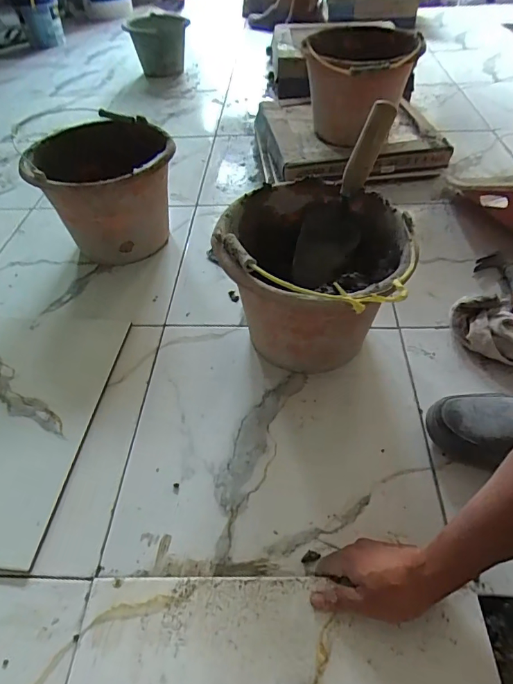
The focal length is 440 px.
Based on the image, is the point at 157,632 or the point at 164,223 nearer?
the point at 157,632

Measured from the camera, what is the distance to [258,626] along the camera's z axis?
43.3cm

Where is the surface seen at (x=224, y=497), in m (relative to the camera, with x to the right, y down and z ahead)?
(-0.040, 0.193, 0.548)

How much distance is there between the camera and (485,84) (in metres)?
1.48

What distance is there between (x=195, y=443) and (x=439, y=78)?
1.52 meters

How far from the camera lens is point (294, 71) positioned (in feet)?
4.31

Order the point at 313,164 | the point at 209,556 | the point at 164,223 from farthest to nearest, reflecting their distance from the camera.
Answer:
the point at 313,164 > the point at 164,223 > the point at 209,556

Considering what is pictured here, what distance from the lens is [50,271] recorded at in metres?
0.91

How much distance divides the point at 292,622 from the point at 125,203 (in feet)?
2.26

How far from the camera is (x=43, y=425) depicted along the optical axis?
0.62 meters

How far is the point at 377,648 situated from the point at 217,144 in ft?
4.25

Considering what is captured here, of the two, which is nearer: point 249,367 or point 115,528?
point 115,528

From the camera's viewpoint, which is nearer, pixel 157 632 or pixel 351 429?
pixel 157 632

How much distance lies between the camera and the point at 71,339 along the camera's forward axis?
73.8cm

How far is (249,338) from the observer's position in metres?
0.72

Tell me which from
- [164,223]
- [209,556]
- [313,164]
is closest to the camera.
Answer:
[209,556]

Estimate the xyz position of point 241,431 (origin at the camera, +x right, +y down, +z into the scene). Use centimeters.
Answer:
(-2.1, 12.4, 61.0)

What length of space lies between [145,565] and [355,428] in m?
0.31

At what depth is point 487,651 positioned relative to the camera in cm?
39.7

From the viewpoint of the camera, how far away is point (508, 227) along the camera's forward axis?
0.90m

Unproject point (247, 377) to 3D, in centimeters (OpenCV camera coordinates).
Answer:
(-1.4, 5.4, 67.7)

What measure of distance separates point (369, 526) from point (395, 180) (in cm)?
83.7

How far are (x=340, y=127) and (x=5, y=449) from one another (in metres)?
0.94
